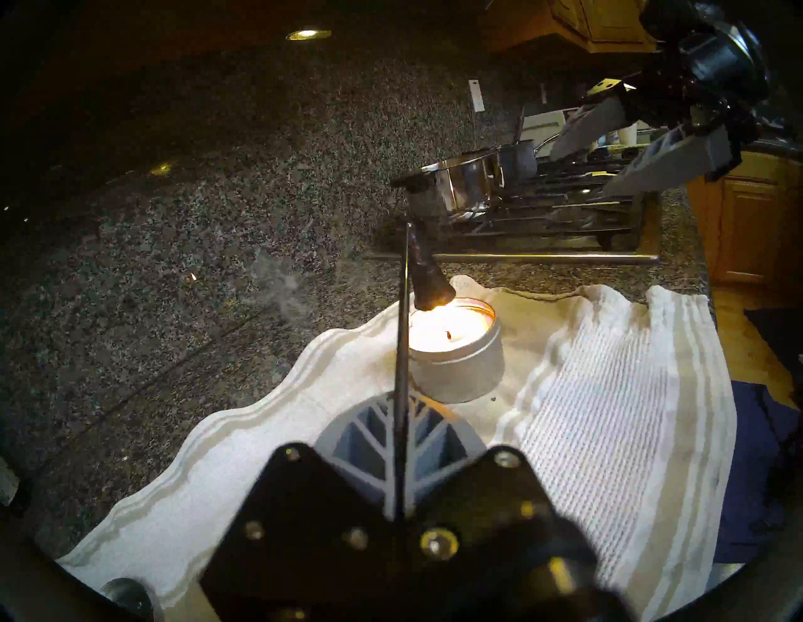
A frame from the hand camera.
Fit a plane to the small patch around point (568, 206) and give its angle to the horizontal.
2 deg.
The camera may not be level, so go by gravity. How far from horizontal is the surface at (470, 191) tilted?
85 deg.
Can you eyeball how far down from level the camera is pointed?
27 deg.
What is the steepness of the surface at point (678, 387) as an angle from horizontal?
2 deg.
